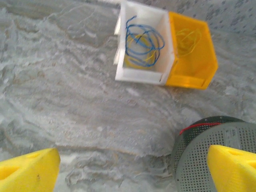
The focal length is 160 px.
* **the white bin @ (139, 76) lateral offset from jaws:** right: 2 centimetres
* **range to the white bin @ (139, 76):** 35 centimetres
